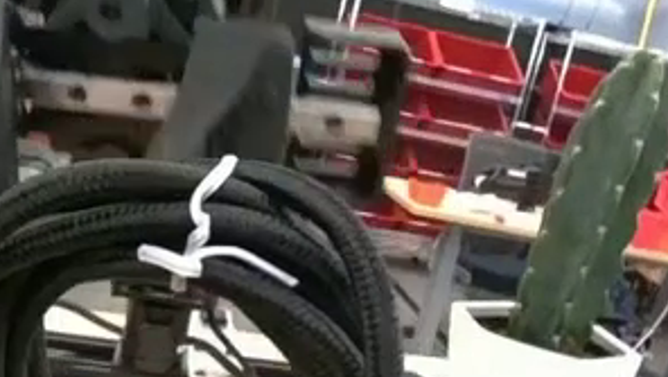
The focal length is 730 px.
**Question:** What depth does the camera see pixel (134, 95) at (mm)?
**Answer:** 224 millimeters

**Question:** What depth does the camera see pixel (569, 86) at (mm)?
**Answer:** 4404 millimeters

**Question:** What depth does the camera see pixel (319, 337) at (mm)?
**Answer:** 88 millimeters

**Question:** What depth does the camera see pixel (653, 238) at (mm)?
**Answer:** 2620 millimeters

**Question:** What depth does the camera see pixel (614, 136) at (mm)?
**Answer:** 520 millimeters

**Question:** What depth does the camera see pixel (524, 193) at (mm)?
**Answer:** 2727 millimeters

